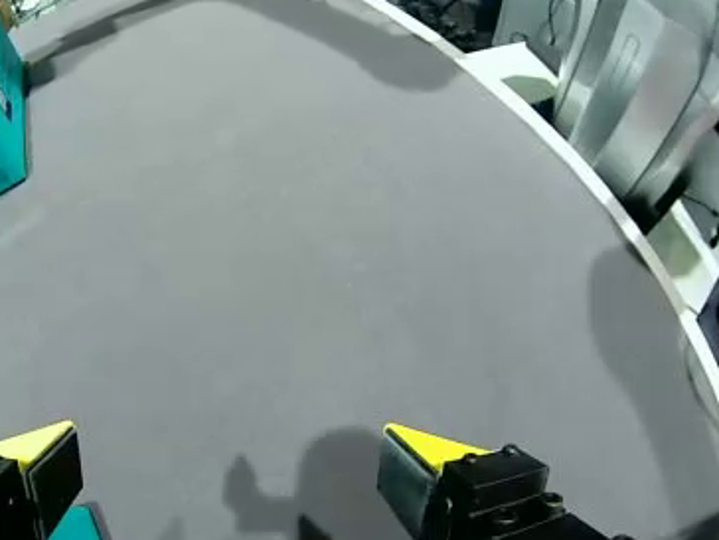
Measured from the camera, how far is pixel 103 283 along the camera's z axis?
1.109ft

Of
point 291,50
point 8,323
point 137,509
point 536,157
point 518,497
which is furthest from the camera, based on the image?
point 291,50

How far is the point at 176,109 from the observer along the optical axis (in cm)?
45.9

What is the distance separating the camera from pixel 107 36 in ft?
1.833

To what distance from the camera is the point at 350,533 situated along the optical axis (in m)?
0.267

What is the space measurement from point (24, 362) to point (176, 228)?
202mm

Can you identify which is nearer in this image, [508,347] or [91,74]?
[508,347]

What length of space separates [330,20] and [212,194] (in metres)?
0.398

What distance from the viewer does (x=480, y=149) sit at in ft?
1.536

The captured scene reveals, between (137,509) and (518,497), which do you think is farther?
(137,509)

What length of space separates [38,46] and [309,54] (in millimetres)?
564

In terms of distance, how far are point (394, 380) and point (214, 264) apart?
0.188 metres

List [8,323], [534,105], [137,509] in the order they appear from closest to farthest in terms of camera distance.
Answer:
[137,509] → [8,323] → [534,105]

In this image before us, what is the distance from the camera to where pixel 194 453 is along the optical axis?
0.280 metres

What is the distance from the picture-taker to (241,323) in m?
0.336

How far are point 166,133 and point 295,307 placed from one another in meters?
0.271

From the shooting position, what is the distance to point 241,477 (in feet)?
0.908

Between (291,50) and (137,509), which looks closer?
(137,509)

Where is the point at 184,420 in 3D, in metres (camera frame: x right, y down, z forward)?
(-0.132, 0.119, 0.291)

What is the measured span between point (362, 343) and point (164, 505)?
204 millimetres

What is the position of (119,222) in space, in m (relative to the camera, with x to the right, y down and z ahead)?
(-0.240, -0.050, 0.371)

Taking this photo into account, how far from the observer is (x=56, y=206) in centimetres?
37.4

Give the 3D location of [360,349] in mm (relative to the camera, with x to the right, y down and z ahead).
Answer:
(2, 64, 338)
